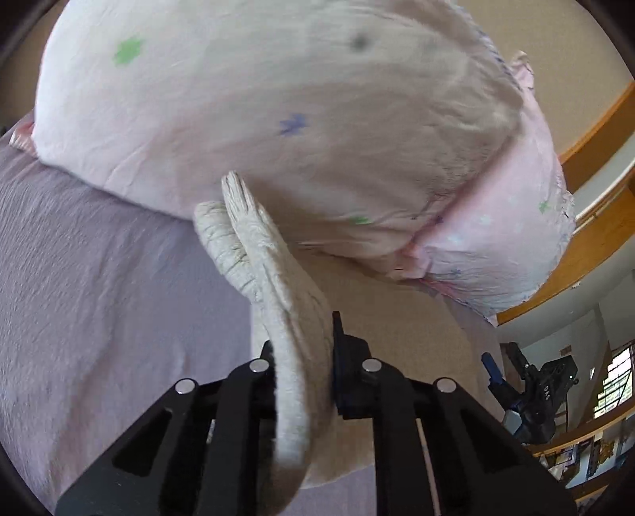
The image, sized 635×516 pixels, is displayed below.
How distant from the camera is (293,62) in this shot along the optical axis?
11.0 centimetres

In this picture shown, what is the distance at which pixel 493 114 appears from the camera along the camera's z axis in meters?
0.169

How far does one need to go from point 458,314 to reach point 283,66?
514mm

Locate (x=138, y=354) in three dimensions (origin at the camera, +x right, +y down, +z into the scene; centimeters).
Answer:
(-12.9, 6.8, 13.0)

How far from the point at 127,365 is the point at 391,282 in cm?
32.2

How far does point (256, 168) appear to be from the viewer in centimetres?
16.0

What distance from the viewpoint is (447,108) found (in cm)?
15.2

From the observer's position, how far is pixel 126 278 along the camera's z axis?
0.484 feet

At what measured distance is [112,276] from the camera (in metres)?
0.141

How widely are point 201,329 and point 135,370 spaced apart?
65 mm

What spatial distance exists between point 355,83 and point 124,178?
0.185m

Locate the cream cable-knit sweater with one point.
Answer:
(278,286)

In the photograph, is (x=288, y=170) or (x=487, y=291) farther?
(x=487, y=291)

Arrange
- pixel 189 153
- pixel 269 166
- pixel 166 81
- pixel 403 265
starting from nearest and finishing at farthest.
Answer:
pixel 166 81, pixel 189 153, pixel 269 166, pixel 403 265

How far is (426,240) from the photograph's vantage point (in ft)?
1.109

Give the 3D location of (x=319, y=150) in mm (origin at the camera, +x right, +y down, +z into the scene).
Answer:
(1, -78, 161)

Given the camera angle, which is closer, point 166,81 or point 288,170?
point 166,81

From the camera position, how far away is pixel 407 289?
348mm
